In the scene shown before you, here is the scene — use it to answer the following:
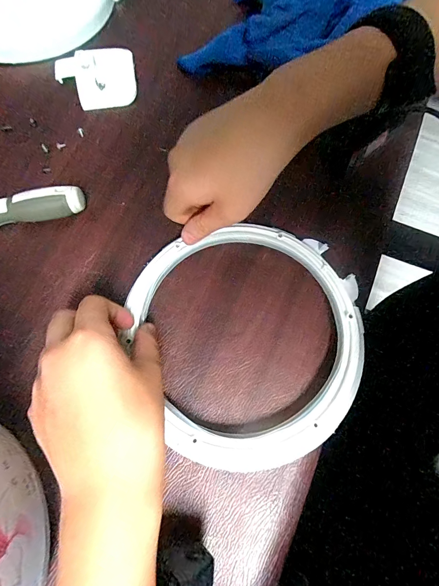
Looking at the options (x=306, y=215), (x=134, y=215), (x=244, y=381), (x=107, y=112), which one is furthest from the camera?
(x=306, y=215)

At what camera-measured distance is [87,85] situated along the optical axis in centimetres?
34.3

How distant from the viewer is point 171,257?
0.283 metres

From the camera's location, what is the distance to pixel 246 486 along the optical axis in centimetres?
24.7

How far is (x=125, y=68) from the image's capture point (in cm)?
35.2

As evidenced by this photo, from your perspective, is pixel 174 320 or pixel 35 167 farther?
pixel 35 167

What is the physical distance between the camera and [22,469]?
0.202 m

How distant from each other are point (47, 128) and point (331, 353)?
0.353 m

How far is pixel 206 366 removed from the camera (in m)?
0.272

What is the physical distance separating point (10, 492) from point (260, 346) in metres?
0.191

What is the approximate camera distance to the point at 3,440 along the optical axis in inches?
8.23

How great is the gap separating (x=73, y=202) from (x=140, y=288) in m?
0.100

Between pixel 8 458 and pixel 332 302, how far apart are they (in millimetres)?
256

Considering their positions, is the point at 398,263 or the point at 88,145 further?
the point at 398,263

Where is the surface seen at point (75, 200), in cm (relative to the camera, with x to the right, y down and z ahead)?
(-12.7, -8.2, 28.9)

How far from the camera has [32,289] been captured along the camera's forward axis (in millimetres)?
284

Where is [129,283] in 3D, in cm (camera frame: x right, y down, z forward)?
(-8.1, -0.9, 29.4)

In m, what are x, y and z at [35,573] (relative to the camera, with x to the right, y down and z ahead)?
(-0.106, 0.161, 0.187)

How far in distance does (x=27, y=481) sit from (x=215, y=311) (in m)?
0.174

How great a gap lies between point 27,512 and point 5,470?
0.028 m

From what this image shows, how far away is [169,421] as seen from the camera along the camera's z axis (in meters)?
0.245

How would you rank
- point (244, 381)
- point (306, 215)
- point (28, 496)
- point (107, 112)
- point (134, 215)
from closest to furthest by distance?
1. point (28, 496)
2. point (244, 381)
3. point (134, 215)
4. point (107, 112)
5. point (306, 215)

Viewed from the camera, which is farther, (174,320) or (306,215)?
(306,215)
